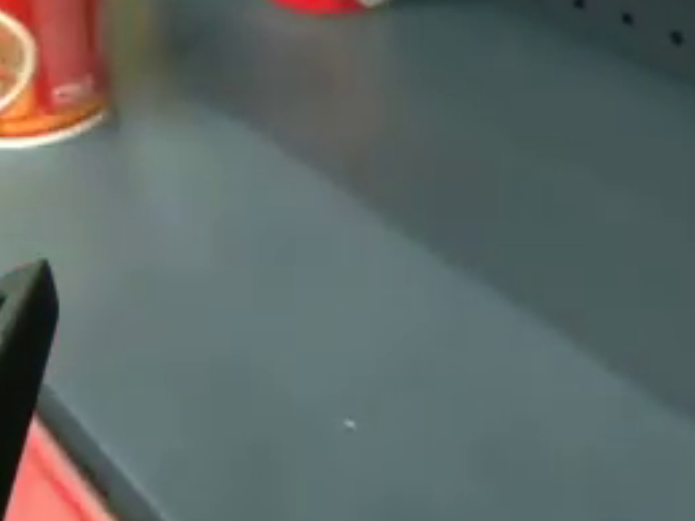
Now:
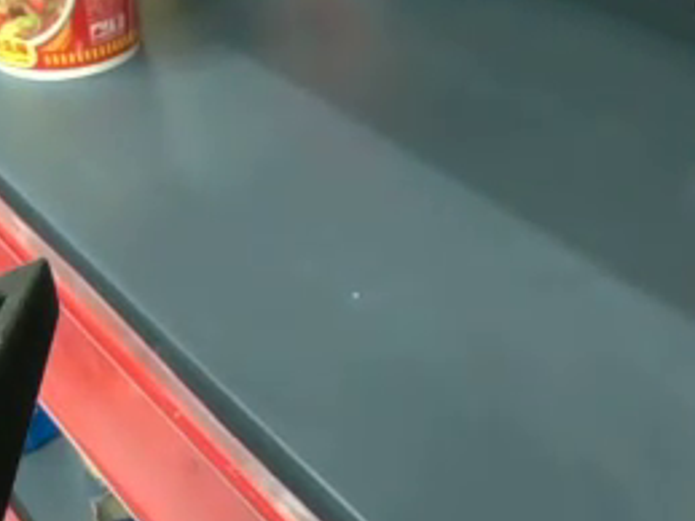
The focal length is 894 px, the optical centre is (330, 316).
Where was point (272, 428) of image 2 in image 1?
out of view
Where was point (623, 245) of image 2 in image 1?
[655, 353]
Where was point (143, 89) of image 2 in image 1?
[115, 155]
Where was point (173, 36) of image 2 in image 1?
[150, 92]
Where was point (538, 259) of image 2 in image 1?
[557, 371]
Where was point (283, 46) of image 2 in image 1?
[270, 106]
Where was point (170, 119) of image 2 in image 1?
[142, 195]
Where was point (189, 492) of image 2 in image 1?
out of view
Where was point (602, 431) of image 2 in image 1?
out of view
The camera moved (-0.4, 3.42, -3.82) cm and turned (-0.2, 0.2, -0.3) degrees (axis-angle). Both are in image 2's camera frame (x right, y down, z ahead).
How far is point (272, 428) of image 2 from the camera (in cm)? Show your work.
Same point in image 1: out of view, so can't triangulate
Depth by eye ≈ 24.3 cm
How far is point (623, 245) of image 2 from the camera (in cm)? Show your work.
Same point in image 1: (655, 353)
Lens distortion: small
Corrected for the turn = (655, 353) rotated by (0.2, -0.2, 0.3) degrees = (651, 352)
Disparity in y = 352 - 245 = 107 px
Pixels from centre = 352 - 316 = 36 px
Depth = (focal length · move down - pixels from centre · move ahead) / disparity = (894 · 3.42 - 36 · (-3.82)) / 107 = (3057.48 - (-137.52)) / 107 = 3195 / 107 = 29.9 cm
